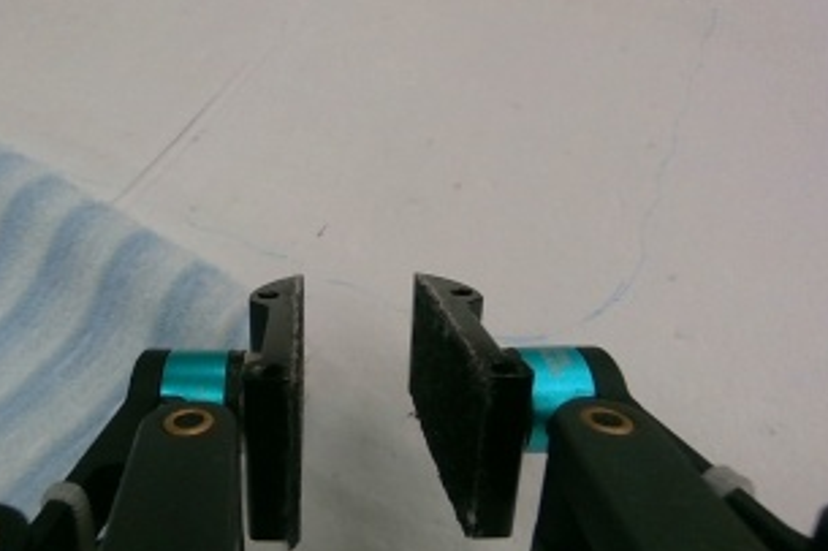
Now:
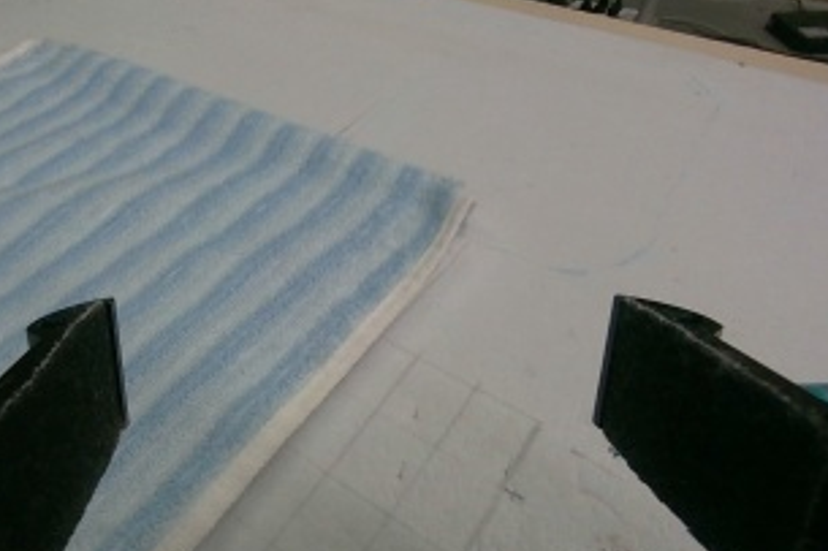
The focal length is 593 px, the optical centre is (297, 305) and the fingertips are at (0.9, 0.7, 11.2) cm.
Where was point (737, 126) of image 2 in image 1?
[742, 44]
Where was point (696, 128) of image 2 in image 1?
[686, 56]
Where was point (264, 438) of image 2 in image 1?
out of view
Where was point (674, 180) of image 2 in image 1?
[661, 150]
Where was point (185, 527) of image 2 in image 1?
out of view
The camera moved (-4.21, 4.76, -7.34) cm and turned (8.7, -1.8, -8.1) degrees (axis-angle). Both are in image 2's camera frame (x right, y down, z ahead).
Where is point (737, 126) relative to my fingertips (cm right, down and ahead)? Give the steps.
Same point in image 1: (742, 44)
Lens distortion: small
Without the rotation = (742, 44) rotated by (-8.7, 1.8, 8.1) degrees = (776, 204)
Parallax in y = 204 − 126 = 78 px
Pixels from centre = 204 − 305 = -101 px
Depth = (focal length × move down − pixels from centre × move ahead) / parallax = (593 × 4.76 − (-101) × (-7.34)) / 78 = (2822.68 − 741.34) / 78 = 2081.34 / 78 = 26.7 cm
Right of the camera ≈ 20.0 cm
Down from the camera ≈ -8.2 cm
Offset = (right, down, depth) − fingertips = (20.0, -8.2, 26.7) − (0.9, 0.7, 11.2) = (19.1, -8.9, 15.5) cm
Between the fingers? no
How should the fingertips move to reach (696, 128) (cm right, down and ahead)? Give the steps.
Same point in image 1: (686, 56)
Lens distortion: small
Without the rotation = (686, 56) rotated by (-8.7, 1.8, 8.1) degrees = (720, 208)
Parallax in y = 208 − 128 = 80 px
Pixels from centre = 208 − 305 = -97 px
Depth = (focal length × move down − pixels from centre × move ahead) / parallax = (593 × 4.76 − (-97) × (-7.34)) / 80 = (2822.68 − 711.98) / 80 = 2110.7 / 80 = 26.4 cm
Right of the camera ≈ 18.0 cm
Down from the camera ≈ -8.0 cm
Offset = (right, down, depth) − fingertips = (18.0, -8.0, 26.4) − (0.9, 0.7, 11.2) = (17.1, -8.7, 15.2) cm
Between the fingers? no
